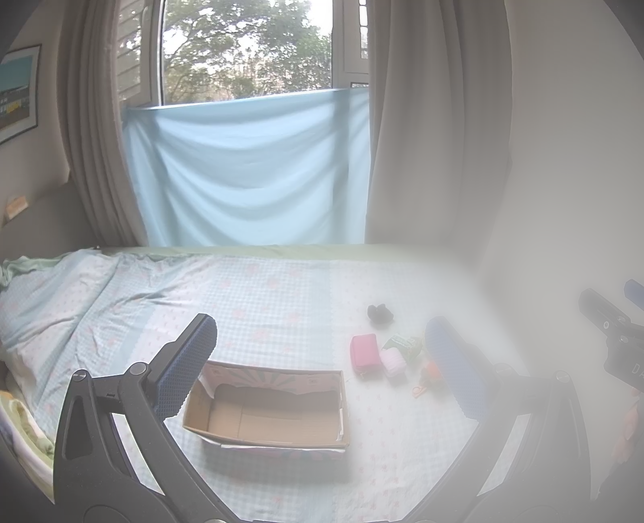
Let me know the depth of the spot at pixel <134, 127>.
889 mm.
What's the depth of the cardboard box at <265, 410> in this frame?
463 mm.
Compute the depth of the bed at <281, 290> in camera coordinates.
800 mm.
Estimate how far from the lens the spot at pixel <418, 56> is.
608 mm.
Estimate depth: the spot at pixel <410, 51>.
602 mm.
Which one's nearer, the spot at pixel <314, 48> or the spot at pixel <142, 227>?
The spot at pixel <314, 48>.
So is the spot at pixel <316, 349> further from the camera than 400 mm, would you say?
Yes.
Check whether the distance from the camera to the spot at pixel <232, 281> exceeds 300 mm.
Yes.
